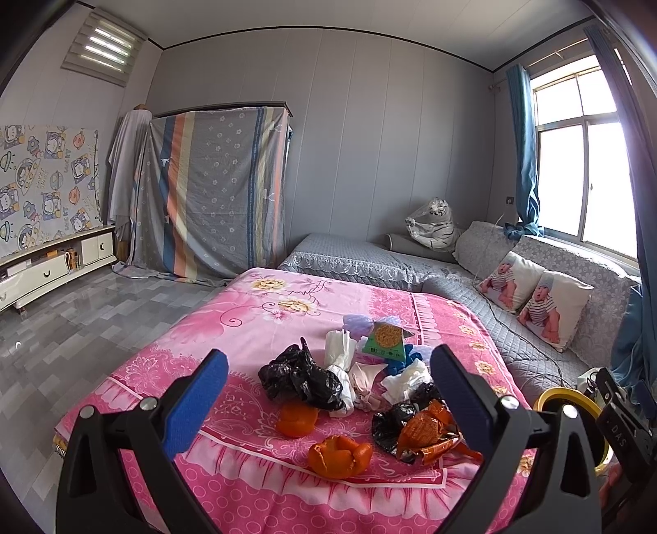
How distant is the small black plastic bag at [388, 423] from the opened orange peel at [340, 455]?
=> approx. 94mm
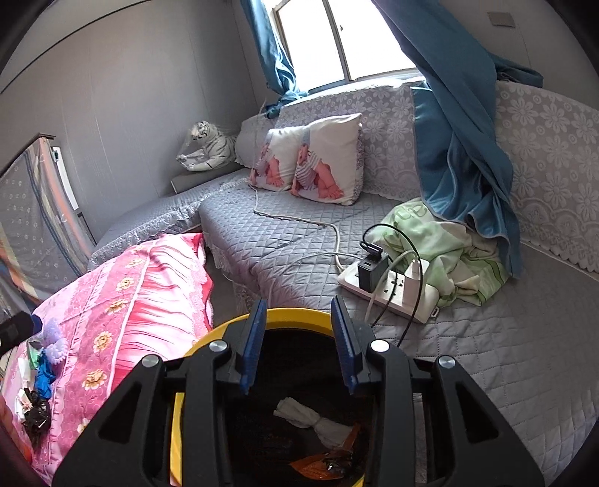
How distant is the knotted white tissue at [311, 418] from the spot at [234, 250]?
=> approx. 541mm
